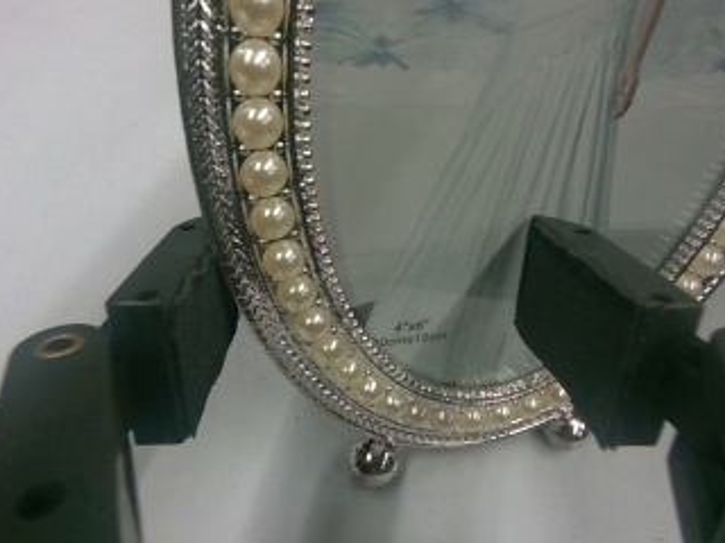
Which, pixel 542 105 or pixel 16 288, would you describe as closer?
pixel 542 105

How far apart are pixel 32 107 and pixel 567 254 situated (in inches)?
8.54

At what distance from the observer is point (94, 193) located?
17.4cm

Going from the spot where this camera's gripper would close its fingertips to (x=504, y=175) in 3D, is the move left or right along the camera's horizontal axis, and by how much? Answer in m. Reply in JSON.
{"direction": "right", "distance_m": 0.026}

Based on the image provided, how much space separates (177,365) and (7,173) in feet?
0.503

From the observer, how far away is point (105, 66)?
0.226 meters

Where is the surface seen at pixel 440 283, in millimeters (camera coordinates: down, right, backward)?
(2, 15, -98)

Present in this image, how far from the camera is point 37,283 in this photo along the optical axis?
147 mm

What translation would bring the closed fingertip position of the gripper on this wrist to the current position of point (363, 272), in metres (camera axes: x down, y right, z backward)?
(0.005, -0.001, 0.016)

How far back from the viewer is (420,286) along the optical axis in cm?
9.7

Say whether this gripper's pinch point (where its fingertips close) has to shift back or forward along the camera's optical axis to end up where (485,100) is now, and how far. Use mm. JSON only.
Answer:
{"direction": "back", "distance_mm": 19}

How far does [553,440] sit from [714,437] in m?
0.078

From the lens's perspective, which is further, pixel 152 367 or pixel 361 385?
pixel 361 385

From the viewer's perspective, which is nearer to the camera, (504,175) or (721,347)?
(721,347)

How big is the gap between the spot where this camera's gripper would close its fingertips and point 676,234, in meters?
0.078

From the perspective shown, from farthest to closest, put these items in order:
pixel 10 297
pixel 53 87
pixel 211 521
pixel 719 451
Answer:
pixel 53 87 > pixel 10 297 > pixel 211 521 > pixel 719 451

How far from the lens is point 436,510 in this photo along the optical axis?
0.127 meters

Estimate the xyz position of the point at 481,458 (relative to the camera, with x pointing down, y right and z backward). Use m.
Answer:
(0.052, 0.033, -0.137)

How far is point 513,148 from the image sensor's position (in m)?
0.095

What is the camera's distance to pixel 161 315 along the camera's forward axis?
2.70 inches

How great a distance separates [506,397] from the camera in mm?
111

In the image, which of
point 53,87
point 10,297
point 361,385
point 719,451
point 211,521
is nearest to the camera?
point 719,451

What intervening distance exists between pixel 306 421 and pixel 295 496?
20 millimetres

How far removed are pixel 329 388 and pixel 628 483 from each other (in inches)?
4.00

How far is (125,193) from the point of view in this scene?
6.97 inches

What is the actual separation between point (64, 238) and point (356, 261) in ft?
0.396

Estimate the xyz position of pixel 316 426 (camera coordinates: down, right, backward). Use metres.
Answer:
(0.043, -0.013, -0.135)
